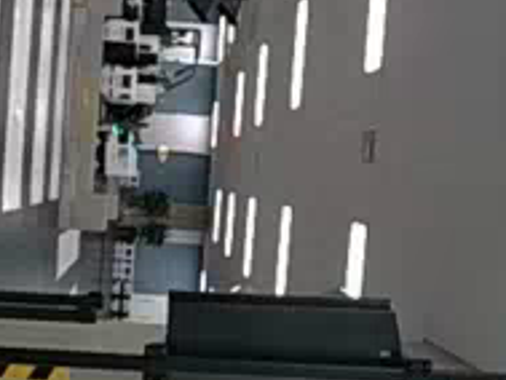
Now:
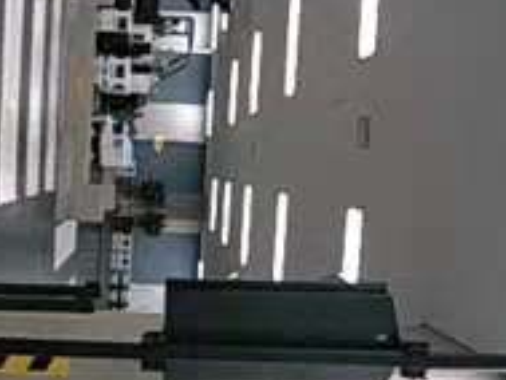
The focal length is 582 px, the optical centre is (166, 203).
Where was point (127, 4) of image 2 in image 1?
[134, 14]
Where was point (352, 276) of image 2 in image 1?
[355, 292]
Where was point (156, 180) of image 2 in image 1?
[159, 191]
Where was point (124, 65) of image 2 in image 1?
[130, 75]
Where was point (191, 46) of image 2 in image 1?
[197, 57]
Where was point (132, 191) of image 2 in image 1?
[135, 201]
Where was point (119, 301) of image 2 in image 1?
[120, 310]
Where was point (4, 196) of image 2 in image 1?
[8, 204]
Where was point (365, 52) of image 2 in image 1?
[371, 66]
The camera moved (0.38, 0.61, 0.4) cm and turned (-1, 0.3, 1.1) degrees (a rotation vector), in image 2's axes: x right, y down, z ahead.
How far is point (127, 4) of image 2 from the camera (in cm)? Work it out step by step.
In image 1: (134, 14)
Lens distortion: small
Corrected for the turn = (134, 14) rotated by (1, -0.3, -1.1) degrees = (127, 3)
Disparity in y = 3 - 4 = -1 px, too small to triangulate
Depth ~ 928.8 cm
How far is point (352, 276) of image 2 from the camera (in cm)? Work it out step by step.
In image 1: (355, 292)
Lens distortion: small
Corrected for the turn = (355, 292) rotated by (1, -0.3, -1.1) degrees = (353, 278)
Disparity in y = 278 - 276 = 2 px, too small to triangulate
Depth ~ 451.1 cm
